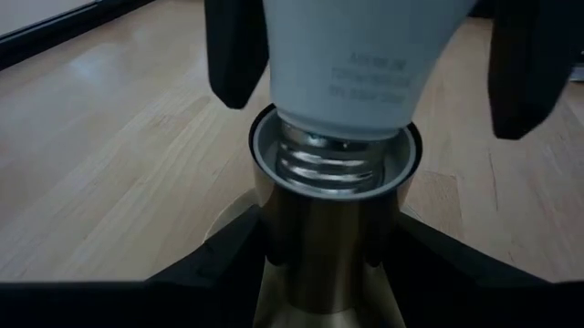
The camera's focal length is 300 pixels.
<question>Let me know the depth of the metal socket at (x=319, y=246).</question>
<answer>0.08 meters</answer>
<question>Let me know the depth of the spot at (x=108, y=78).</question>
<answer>0.26 meters</answer>
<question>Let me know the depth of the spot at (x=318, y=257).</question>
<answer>0.08 meters</answer>
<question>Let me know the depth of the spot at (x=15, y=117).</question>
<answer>0.22 meters</answer>
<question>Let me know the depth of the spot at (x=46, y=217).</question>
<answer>0.15 meters</answer>
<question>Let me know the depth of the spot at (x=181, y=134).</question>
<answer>0.20 meters</answer>
